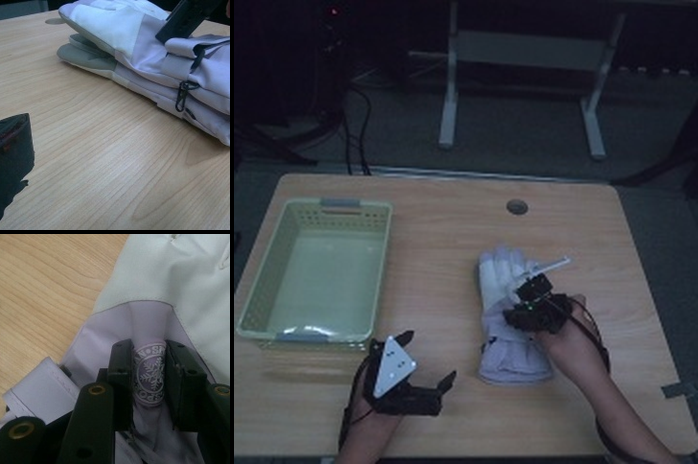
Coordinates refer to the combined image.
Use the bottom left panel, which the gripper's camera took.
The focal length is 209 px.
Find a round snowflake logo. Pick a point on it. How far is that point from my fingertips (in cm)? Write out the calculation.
Where the fingertips would meet: at (143, 364), depth ≈ 11.2 cm
Round snowflake logo: at (149, 378), depth ≈ 10.0 cm
Forward = object depth - fingertip depth = 10.0 - 11.2 = -1.2 cm
Right of the fingertips ≈ 0.2 cm
Down from the fingertips ≈ 0.6 cm
Total distance = sqrt(forward^2 + right^2 + down^2) = sqrt((-1.2)^2 + 0.2^2 + 0.6^2) = 1.4 cm
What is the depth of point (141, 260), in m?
0.158
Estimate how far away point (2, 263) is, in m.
0.196
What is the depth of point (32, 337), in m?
0.175
